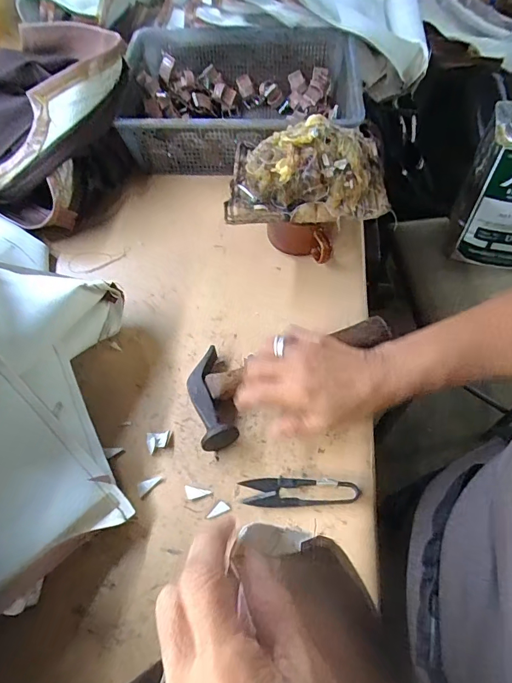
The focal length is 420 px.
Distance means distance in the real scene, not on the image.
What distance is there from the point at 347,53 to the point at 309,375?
54.0cm

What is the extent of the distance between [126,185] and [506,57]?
1.807m

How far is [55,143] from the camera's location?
1.516ft

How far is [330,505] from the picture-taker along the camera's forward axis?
0.352 m

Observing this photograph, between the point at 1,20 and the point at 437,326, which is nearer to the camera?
the point at 437,326

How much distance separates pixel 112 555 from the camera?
33.9 centimetres

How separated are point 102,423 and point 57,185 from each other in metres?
0.281

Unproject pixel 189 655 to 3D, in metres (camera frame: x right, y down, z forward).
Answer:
(-0.024, 0.113, 0.152)

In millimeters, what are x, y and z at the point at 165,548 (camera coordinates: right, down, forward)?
(-73, 166, 342)

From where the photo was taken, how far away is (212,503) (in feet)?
1.169

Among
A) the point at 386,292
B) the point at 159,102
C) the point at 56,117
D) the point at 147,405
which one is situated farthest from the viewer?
the point at 386,292

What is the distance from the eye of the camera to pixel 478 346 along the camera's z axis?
31.6cm

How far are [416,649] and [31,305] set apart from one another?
394mm

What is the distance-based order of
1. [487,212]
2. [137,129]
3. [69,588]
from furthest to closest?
1. [487,212]
2. [137,129]
3. [69,588]

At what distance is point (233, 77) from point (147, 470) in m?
0.583

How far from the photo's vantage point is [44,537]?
0.318 meters

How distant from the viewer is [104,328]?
442 millimetres

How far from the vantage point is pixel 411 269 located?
30.73 inches

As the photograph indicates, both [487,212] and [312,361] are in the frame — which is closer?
[312,361]

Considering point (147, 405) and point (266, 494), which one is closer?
point (266, 494)

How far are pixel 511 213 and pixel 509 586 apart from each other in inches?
23.62

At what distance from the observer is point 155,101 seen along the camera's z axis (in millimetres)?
592

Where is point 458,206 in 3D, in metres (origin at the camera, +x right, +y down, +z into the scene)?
(0.341, -0.227, 0.716)
